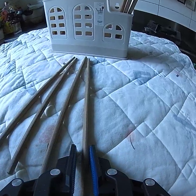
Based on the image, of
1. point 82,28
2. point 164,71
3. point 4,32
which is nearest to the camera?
point 82,28

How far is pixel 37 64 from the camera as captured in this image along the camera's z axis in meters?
0.25

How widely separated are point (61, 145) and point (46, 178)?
0.210 ft

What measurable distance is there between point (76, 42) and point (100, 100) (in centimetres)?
16.4

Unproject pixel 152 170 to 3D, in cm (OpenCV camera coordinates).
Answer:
(6.1, 7.3, 10.7)

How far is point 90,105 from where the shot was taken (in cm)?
16.7

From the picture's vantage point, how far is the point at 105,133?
138 mm

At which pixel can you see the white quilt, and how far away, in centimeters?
(152, 105), 17.5 centimeters

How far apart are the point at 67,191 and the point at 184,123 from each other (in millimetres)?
180

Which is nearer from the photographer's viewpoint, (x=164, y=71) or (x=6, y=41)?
(x=164, y=71)

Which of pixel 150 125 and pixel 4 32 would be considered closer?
pixel 150 125

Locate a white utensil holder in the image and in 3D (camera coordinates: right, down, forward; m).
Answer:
(87,26), at (-0.016, -0.152, 0.231)

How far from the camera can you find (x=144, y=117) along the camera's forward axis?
0.518 feet

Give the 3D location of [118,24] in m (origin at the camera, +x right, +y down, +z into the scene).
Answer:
(0.045, -0.149, 0.219)

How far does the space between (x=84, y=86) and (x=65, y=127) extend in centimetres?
7.8

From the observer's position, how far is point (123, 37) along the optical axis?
238 mm

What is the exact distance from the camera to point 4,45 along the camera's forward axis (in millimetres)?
375

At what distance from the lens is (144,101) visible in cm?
18.0

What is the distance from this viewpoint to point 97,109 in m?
0.16
